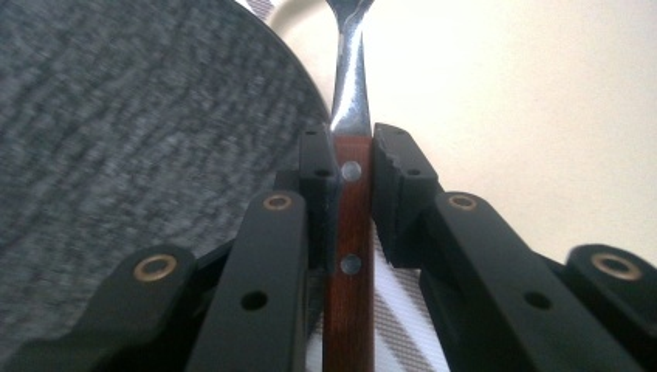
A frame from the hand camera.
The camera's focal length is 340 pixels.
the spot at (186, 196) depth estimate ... 5.6in.
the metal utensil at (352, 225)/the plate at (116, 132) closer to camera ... The metal utensil.
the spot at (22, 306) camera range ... 4.9in.
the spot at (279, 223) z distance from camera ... 2.9in.
